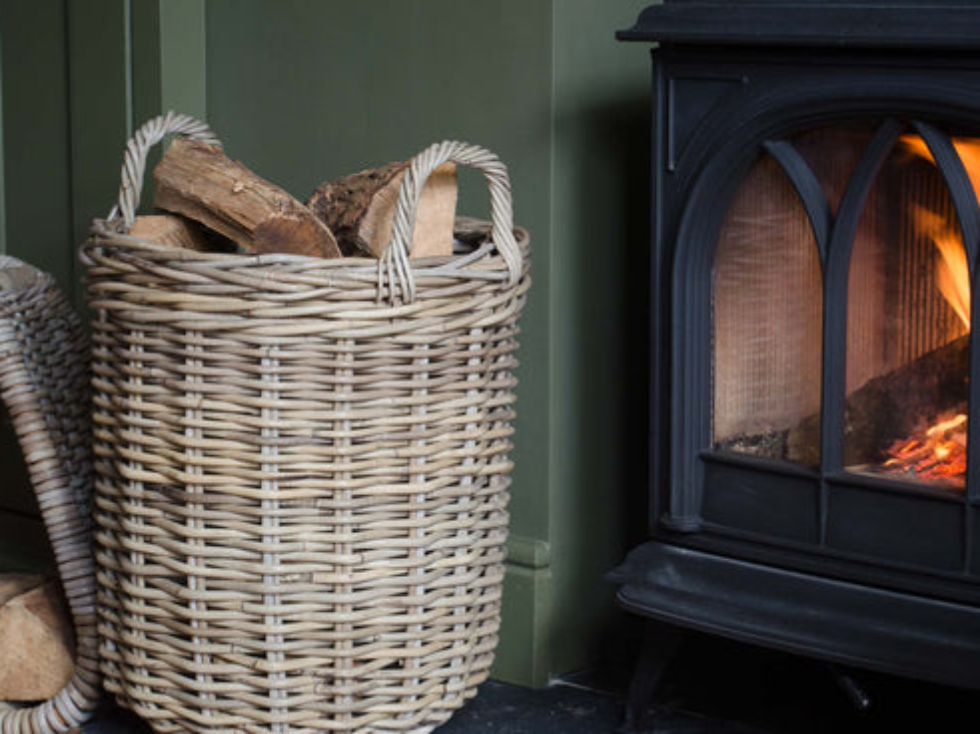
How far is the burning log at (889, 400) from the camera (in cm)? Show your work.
Opposite edges: (788, 458), (969, 353)
True size ≈ 19.4 cm
Size in pixels = √((969 - 788)² + (458 - 353)²) = 209 px
Focal length ≈ 2970 px
Distance from the camera = focal length × true size / size in pixels = 2970 × 19.4 / 209 = 275.7 cm
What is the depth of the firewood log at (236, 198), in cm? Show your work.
Opposite edges: (157, 164), (341, 251)
True size ≈ 19.3 cm
Size in pixels = √((341 - 157)² + (251 - 164)²) = 204 px
Distance from the camera = focal length × true size / size in pixels = 2970 × 19.3 / 204 = 281.0 cm
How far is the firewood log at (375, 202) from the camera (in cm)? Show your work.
Opposite edges: (306, 205), (457, 202)
True size ≈ 14.5 cm
Size in pixels = √((457 - 306)² + (205 - 202)²) = 151 px
Distance from the camera = focal length × true size / size in pixels = 2970 × 14.5 / 151 = 285.2 cm
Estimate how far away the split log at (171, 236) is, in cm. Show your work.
Opposite edges: (128, 228), (224, 244)
True size ≈ 9.4 cm
Size in pixels = √((224 - 128)² + (244 - 228)²) = 97 px
Distance from the camera = focal length × true size / size in pixels = 2970 × 9.4 / 97 = 287.8 cm
